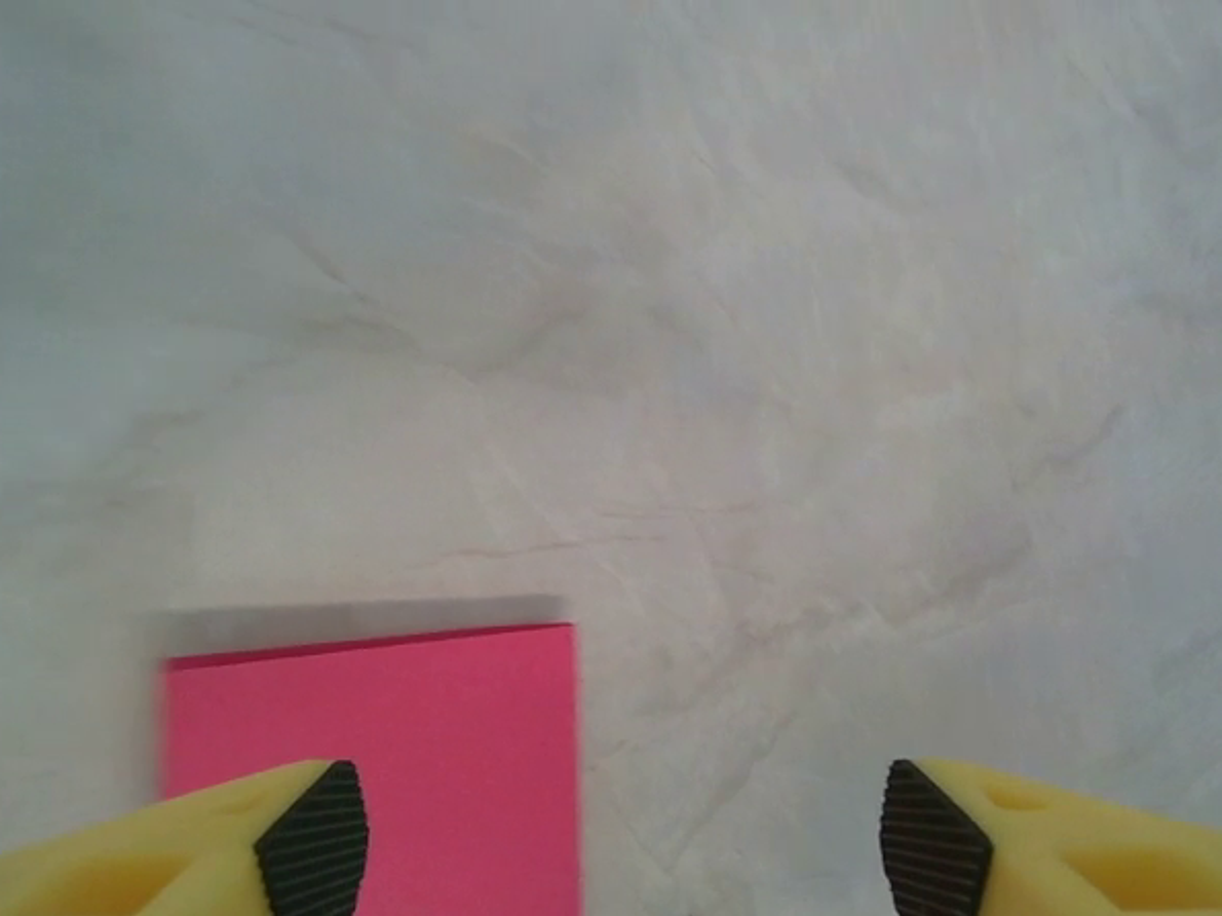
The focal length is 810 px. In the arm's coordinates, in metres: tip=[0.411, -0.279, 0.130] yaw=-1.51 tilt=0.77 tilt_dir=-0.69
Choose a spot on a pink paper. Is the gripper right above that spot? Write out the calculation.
Pink paper: at (454, 723)
Going straight down, the gripper lands at: (356, 687)
Offset right in the image ≈ 0.023 m
Offset up in the image ≈ -0.010 m
Image right, in the arm's axes = (cos(yaw), sin(yaw)) = (cos(-1.51), sin(-1.51)) = (0.061, -0.998)
Image up, in the arm's axes = (-sin(yaw), cos(yaw)) = (0.998, 0.061)
Move = offset right × image right + offset up × image up = 0.023 × (0.061, -0.998) + (-0.010) × (0.998, 0.061) = (-0.009, -0.024) m
New position = tip + move = (0.411, -0.279) + (-0.009, -0.024) = (0.402, -0.303) m
Distance to move = √((-0.009)² + (-0.024)²) = 0.026 m
Lined up (within 0.02 m)? 0.026 ≥ 0.02, so no
